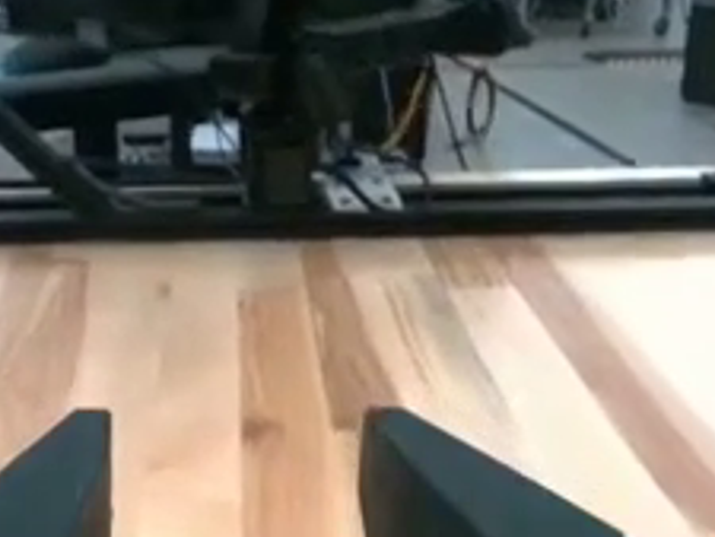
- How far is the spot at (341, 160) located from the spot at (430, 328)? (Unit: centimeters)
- 25.9 centimeters
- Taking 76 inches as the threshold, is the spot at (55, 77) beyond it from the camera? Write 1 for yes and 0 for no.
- 0
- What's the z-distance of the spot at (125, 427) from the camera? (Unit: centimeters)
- 48.7 centimeters
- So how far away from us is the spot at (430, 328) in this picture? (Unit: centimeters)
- 62.2 centimeters
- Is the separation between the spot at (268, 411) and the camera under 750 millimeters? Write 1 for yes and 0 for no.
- 1
